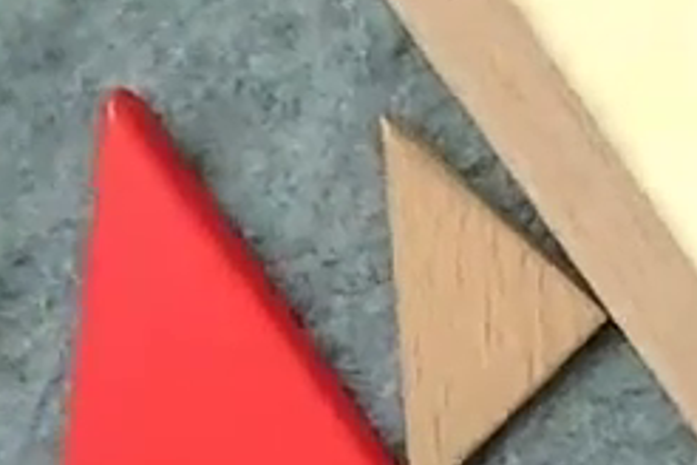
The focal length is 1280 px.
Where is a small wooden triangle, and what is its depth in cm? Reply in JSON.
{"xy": [474, 296], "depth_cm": 14.9}
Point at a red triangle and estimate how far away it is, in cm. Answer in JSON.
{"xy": [205, 412], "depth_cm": 15.7}
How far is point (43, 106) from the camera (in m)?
0.153
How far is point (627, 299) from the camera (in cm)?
14.7
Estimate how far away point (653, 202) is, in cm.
14.9
